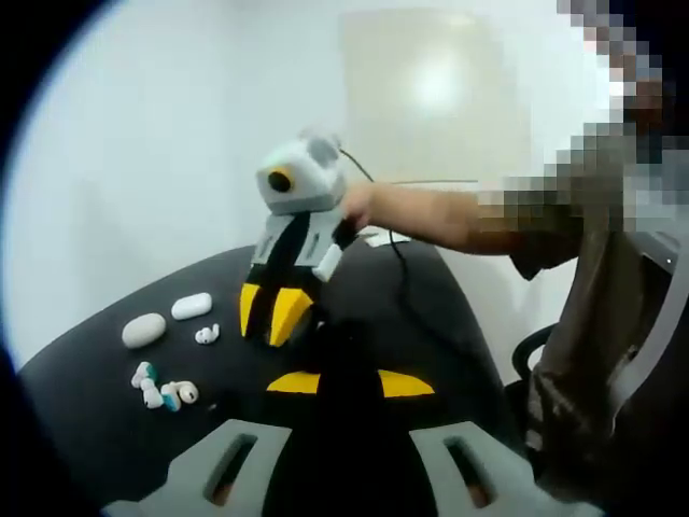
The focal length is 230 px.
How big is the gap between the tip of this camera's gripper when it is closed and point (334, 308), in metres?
0.11

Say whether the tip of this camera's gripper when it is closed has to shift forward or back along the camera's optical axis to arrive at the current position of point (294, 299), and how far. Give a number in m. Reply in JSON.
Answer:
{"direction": "forward", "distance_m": 0.044}

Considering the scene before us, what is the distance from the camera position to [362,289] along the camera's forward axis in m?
0.28

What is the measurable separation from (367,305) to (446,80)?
75.0cm

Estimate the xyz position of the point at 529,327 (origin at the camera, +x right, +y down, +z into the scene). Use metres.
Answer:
(0.716, 0.248, 0.684)

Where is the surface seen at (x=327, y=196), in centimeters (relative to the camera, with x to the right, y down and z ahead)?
(-2.0, -6.0, 19.2)

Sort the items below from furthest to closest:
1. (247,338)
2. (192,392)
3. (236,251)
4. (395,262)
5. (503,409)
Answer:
1. (236,251)
2. (395,262)
3. (247,338)
4. (192,392)
5. (503,409)

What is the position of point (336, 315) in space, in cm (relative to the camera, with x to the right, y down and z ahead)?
(-1.4, 4.7, 21.8)

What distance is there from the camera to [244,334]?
0.17 meters

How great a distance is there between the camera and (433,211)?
269 millimetres

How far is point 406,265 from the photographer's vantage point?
35.1 cm

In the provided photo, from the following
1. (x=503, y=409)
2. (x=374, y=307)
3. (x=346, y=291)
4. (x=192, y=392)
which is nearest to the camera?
(x=503, y=409)

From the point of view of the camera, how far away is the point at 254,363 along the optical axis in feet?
0.49

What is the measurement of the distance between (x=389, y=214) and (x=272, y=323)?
0.19 metres

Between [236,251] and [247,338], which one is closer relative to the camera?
[247,338]

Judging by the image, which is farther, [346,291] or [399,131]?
[399,131]

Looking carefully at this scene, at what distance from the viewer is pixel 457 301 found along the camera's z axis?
0.701ft

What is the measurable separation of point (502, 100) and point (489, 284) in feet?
2.12

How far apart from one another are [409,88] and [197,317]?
0.79 m

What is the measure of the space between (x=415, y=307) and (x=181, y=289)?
0.42m

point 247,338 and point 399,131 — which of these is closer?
point 247,338

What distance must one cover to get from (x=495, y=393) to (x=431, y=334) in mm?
77

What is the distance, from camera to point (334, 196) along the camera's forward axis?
0.647ft

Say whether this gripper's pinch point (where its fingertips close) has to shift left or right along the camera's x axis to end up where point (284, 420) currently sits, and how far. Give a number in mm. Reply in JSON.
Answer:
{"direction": "left", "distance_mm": 20}

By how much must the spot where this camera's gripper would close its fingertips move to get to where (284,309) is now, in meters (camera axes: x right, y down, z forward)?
(-0.048, -0.017, 0.042)

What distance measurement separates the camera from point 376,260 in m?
0.41

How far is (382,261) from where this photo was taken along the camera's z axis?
0.39 metres
